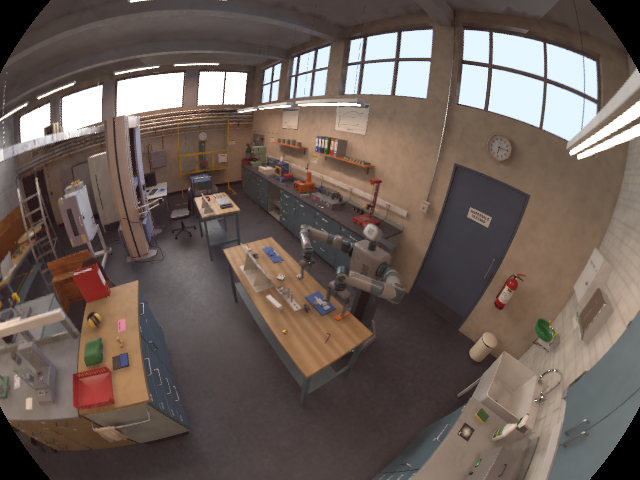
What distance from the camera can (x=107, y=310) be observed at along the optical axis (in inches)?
44.37

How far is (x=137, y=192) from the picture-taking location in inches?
122.38

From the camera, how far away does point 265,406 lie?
1558 mm

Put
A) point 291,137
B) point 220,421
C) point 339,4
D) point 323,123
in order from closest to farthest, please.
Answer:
point 220,421 < point 339,4 < point 323,123 < point 291,137

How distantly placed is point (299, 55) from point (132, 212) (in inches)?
191.42

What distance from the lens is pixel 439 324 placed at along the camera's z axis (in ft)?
8.559

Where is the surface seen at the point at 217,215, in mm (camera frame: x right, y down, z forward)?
(-1551, -371, 3030)

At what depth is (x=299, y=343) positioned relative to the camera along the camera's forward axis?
1400mm

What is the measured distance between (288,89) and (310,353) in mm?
5537

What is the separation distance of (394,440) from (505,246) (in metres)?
2.341

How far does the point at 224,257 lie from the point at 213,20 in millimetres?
4320

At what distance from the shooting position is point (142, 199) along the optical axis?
3240mm

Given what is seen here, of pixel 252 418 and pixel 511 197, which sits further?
pixel 511 197

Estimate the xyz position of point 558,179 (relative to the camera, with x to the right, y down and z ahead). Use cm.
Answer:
(239.4, -60.7, 116.1)

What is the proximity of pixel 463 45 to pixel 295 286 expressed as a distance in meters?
3.513

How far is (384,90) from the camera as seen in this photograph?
8.837ft

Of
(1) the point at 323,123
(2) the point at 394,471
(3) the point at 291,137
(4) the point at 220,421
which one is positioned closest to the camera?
(2) the point at 394,471

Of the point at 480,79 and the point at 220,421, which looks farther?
the point at 480,79

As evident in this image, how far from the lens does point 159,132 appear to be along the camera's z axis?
182.86 inches

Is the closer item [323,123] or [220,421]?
[220,421]

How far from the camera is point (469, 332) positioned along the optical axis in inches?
92.76

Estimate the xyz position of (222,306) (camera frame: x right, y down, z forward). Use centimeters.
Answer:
(-127.4, 86.9, 255.7)

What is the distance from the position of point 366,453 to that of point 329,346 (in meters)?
1.174
